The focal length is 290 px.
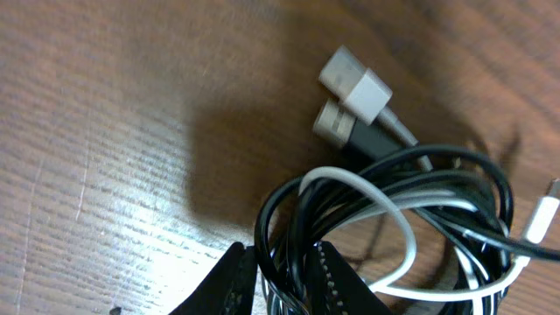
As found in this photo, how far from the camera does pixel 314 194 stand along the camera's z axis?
0.314 feet

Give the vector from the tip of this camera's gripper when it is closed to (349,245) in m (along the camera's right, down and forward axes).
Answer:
(0.029, 0.002, 0.022)

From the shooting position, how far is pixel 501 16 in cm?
10.8

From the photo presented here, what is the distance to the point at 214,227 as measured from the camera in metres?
0.107

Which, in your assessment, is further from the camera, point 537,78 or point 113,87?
point 537,78

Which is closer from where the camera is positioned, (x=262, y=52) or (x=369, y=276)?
(x=262, y=52)

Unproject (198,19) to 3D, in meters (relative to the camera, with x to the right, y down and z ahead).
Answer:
(-0.028, -0.045, 0.093)

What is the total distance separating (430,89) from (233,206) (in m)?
0.088

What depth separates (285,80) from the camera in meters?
0.101

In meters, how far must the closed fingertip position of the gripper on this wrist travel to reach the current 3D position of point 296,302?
0.018

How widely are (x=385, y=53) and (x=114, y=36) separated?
0.093 metres

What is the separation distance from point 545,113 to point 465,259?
71 mm

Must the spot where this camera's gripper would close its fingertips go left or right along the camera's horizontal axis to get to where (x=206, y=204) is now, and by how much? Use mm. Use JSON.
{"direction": "left", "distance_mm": 27}

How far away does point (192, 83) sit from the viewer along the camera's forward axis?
9.6 cm

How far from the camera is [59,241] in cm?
10.0

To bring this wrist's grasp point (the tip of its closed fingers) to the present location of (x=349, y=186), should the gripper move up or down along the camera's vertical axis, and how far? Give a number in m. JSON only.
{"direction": "up", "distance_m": 0.024}

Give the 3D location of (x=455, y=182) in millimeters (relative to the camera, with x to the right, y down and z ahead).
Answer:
(60, 9, 97)

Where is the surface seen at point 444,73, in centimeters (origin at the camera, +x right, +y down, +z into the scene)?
(6.2, -3.3, 10.9)

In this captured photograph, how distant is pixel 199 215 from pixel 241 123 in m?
0.037

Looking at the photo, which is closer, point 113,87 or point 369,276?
point 113,87

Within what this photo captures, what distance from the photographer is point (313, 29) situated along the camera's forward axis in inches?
3.89

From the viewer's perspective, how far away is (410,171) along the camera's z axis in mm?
101

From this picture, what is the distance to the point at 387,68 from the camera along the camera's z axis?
10.5 cm

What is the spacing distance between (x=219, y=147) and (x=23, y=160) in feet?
0.211

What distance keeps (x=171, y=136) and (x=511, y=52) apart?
0.134m
